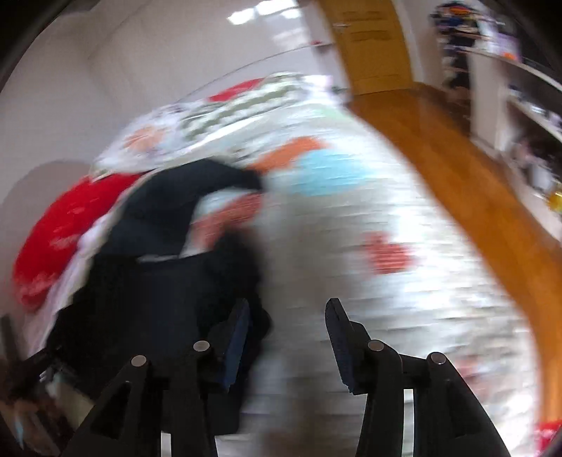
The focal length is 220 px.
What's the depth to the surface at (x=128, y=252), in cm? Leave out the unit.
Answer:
23.5
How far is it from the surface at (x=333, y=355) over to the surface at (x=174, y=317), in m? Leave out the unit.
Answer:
0.142
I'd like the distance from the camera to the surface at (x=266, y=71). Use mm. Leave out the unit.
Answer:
1456
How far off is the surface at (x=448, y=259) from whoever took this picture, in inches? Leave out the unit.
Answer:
6.0
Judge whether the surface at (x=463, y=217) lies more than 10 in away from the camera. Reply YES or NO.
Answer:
YES
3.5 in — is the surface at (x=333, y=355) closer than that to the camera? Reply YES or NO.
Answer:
NO
